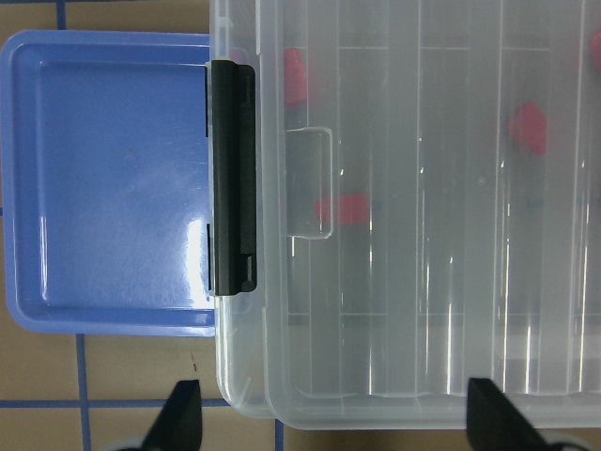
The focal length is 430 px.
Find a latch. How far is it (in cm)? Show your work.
Pixel: (232, 179)
Edges: (232, 62), (233, 295)
Size in pixels = sqrt((233 - 232)^2 + (295 - 62)^2) = 233 px
True size ≈ 17.7 cm
Distance from the camera = focal length * true size / size in pixels = 430 * 17.7 / 233 = 32.7 cm
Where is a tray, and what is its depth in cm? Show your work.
Pixel: (104, 179)
Edges: (102, 32), (109, 334)
Size in pixels = sqrt((109 - 102)^2 + (334 - 32)^2) = 302 px
True size ≈ 33.7 cm
Distance from the camera = focal length * true size / size in pixels = 430 * 33.7 / 302 = 48.0 cm
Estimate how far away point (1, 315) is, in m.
0.52
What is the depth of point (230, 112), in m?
0.33
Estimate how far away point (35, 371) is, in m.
0.53
